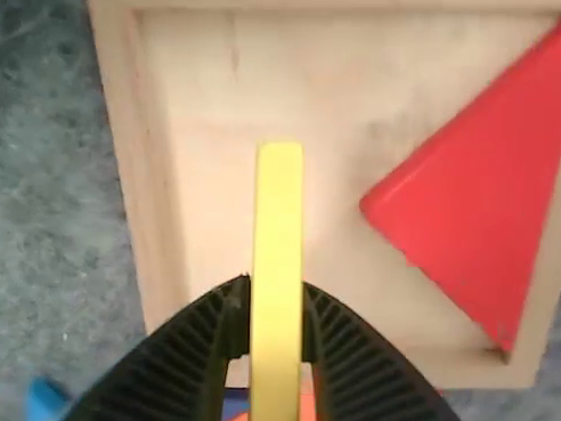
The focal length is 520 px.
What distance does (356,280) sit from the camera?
154 mm

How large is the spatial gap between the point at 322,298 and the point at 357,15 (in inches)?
2.59

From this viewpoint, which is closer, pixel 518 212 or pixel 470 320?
pixel 518 212

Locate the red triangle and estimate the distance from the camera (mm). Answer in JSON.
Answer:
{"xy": [490, 213], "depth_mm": 136}

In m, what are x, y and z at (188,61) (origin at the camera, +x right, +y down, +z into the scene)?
(-0.023, -0.037, 0.128)

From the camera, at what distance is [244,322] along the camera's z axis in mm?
111

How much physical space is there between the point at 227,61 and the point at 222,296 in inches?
2.26

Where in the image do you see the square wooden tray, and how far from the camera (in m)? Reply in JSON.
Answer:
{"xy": [113, 111], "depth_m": 0.124}

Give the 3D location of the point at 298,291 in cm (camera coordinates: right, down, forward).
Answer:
(0.4, 1.6, 10.5)

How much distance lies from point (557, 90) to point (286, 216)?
0.235ft

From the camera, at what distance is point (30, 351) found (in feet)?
0.56

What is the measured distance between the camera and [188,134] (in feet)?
0.45

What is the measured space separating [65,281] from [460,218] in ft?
0.38

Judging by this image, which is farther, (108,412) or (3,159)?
(3,159)

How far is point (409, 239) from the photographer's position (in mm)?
140

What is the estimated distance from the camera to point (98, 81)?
0.428ft

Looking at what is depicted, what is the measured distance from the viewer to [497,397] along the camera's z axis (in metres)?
0.18

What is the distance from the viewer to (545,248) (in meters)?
0.14
